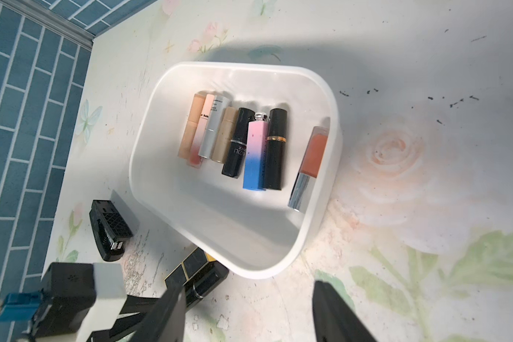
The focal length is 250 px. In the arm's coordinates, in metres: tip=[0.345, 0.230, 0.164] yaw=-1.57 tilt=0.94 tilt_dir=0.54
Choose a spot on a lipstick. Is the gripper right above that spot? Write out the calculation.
Lipstick: pixel (237, 146)
Spot straight below the gripper: (346, 262)
Offset right in the picture ≈ -0.102 m
Offset up in the picture ≈ 0.111 m
Picture right, in the arm's axes = (cos(yaw), sin(yaw)) = (cos(-1.57), sin(-1.57)) = (0.001, -1.000)
Picture up, in the arm's axes = (-sin(yaw), cos(yaw)) = (1.000, 0.001)
Move = offset right * picture right + offset up * picture up = -0.102 * (0.001, -1.000) + 0.111 * (1.000, 0.001) = (0.111, 0.102) m
New position = tip + move = (0.345, 0.230) + (0.111, 0.102) = (0.456, 0.332) m
Distance to move = sqrt(0.111^2 + 0.102^2) = 0.151 m
Lined up (within 0.02 m)? 0.151 >= 0.02, so no
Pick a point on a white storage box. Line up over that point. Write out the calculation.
White storage box: pixel (242, 224)
Spot straight below the gripper: (346, 262)
Offset right in the picture ≈ -0.109 m
Offset up in the picture ≈ 0.030 m
Picture right, in the arm's axes = (cos(yaw), sin(yaw)) = (cos(-1.57), sin(-1.57)) = (0.001, -1.000)
Picture up, in the arm's axes = (-sin(yaw), cos(yaw)) = (1.000, 0.001)
Move = offset right * picture right + offset up * picture up = -0.109 * (0.001, -1.000) + 0.030 * (1.000, 0.001) = (0.030, 0.109) m
New position = tip + move = (0.345, 0.230) + (0.030, 0.109) = (0.375, 0.339) m
Distance to move = sqrt(0.030^2 + 0.109^2) = 0.113 m
Lined up to begin with (within 0.02 m)? 0.113 >= 0.02, so no
